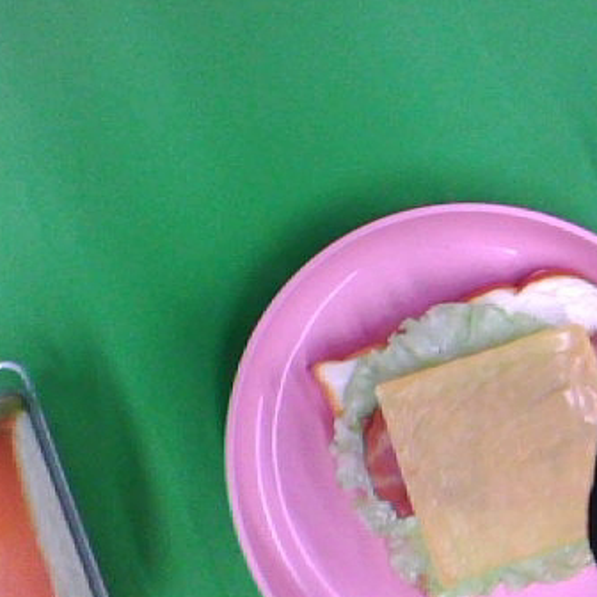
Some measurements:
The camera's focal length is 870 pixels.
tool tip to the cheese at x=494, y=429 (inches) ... 9.9
